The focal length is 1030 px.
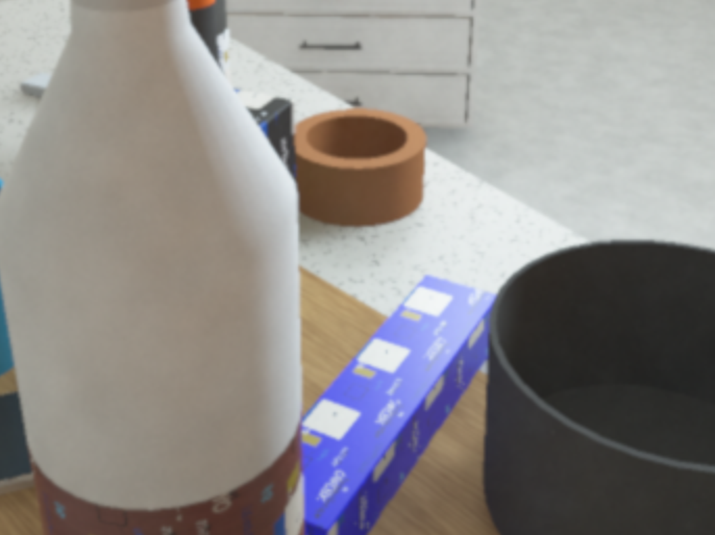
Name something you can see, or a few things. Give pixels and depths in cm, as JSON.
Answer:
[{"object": "box", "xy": [386, 417], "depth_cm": 51.8}, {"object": "bottle", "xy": [159, 373], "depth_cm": 28.1}]

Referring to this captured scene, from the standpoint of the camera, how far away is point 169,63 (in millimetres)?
264

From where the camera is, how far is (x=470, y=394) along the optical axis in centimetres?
59.2

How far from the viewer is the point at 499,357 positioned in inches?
18.32

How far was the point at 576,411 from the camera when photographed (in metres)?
0.58

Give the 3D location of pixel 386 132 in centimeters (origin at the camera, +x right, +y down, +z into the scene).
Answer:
(2.3, -10.5, 79.3)

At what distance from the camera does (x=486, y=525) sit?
20.18 inches

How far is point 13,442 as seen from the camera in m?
0.54

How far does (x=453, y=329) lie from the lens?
0.58m

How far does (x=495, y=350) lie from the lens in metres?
0.47
